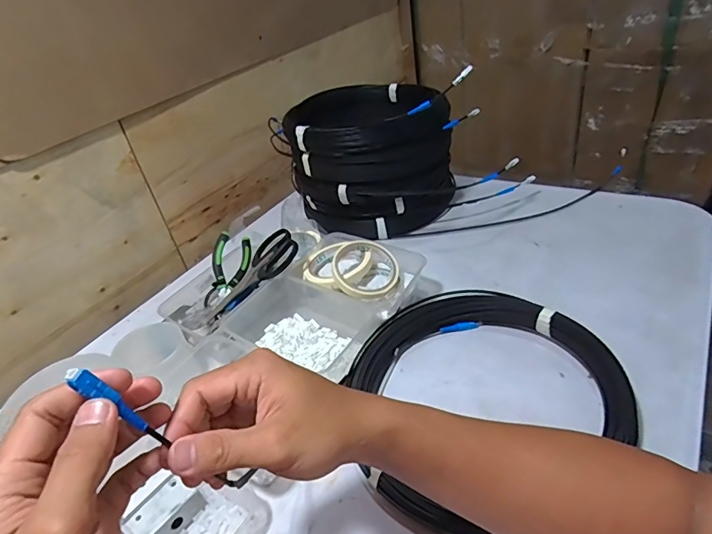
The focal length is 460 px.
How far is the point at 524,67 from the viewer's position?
126.5 centimetres

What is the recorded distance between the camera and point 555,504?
0.308m

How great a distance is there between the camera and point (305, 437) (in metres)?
0.268

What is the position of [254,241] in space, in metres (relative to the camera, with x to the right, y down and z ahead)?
(-0.155, -0.039, 0.702)

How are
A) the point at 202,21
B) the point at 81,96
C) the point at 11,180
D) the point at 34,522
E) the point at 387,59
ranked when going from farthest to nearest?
the point at 387,59 → the point at 202,21 → the point at 81,96 → the point at 11,180 → the point at 34,522

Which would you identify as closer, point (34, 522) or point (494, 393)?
point (34, 522)

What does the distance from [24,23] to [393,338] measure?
69.2cm

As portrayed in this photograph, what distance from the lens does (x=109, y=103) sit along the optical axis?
777mm

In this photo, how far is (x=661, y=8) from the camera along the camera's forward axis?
3.484 feet

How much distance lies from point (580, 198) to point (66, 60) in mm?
867

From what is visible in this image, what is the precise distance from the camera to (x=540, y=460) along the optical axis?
31.8 centimetres

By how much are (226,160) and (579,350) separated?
0.784 meters

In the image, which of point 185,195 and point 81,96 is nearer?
point 81,96

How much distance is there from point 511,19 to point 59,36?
1.038 meters

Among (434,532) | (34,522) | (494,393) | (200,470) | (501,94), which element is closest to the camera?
(34,522)

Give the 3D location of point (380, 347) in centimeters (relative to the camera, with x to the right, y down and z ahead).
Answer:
(3.1, 10.0, 56.8)

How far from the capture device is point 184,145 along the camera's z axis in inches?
35.73

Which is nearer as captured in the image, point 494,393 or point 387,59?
point 494,393

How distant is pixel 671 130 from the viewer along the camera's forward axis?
115.4 centimetres

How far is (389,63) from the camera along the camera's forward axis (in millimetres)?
1484

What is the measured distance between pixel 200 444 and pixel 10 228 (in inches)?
24.47

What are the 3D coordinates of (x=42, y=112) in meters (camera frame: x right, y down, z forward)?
(-0.475, -0.235, 0.698)

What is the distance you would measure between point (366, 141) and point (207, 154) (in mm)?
433
